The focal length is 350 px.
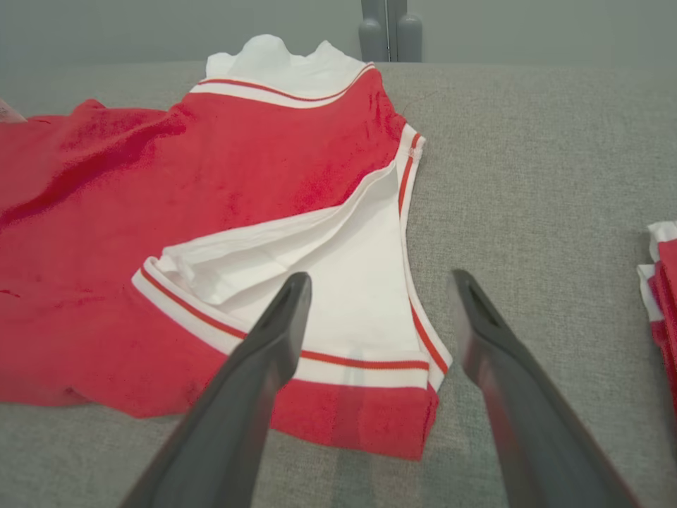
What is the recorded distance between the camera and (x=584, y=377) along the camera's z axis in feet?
0.50

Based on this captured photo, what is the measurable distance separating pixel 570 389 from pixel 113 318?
0.798 ft

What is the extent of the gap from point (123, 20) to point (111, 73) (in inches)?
13.15

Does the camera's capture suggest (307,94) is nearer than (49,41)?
Yes

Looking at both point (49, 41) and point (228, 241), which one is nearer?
point (228, 241)

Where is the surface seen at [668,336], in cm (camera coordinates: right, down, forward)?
(14.8, 3.7, 14.0)

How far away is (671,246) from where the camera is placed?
154 mm

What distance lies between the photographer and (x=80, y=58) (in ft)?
2.20

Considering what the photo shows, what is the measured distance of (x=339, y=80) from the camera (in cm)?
27.2

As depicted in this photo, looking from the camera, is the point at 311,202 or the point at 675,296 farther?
the point at 311,202

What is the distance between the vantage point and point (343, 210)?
0.21m

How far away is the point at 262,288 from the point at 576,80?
0.890ft

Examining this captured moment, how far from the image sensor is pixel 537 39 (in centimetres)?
49.0

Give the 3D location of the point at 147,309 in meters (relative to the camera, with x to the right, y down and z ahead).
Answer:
(-0.109, 0.032, 0.204)

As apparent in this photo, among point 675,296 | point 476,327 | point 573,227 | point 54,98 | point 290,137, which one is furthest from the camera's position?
point 54,98

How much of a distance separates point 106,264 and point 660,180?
1.156 feet

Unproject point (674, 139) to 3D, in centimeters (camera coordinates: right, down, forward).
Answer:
(22.0, -7.5, 20.3)

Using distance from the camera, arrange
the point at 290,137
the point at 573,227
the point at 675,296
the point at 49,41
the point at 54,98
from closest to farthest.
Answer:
the point at 675,296 < the point at 573,227 < the point at 290,137 < the point at 54,98 < the point at 49,41

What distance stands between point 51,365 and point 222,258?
106mm

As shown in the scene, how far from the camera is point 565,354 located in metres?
0.16

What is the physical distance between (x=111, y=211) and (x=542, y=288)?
0.28 meters

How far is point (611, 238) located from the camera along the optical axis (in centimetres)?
18.0

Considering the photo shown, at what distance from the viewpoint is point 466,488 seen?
0.14 m
